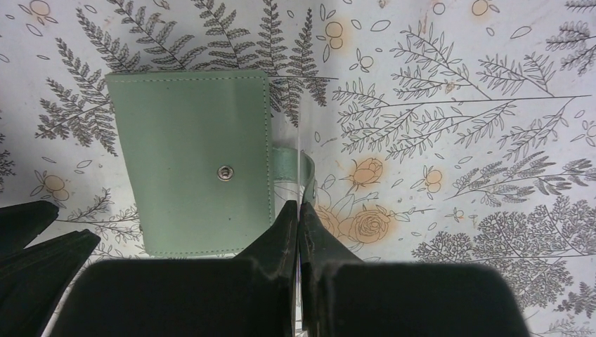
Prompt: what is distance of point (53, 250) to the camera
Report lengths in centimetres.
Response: about 14.3 cm

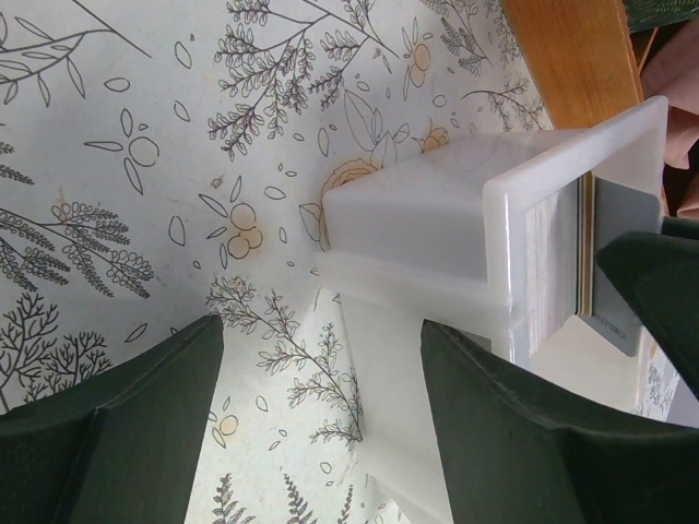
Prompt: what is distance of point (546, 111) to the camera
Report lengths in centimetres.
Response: about 28.2 cm

